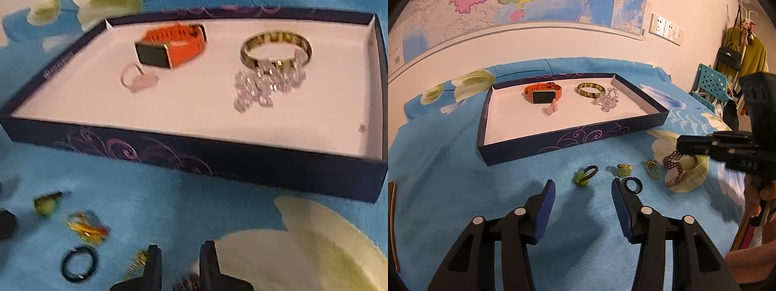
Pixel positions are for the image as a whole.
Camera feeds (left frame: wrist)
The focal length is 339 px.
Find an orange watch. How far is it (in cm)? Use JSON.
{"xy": [173, 49], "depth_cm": 28.3}
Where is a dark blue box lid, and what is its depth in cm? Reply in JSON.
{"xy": [193, 154], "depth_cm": 19.0}
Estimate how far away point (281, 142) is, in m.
0.203
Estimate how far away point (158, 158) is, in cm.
20.6
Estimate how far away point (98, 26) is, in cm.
36.1
